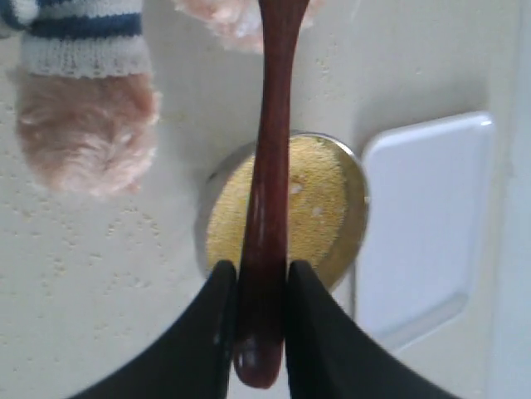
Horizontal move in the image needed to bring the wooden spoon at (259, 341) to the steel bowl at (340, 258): right.
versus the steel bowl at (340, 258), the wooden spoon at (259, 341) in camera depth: closer
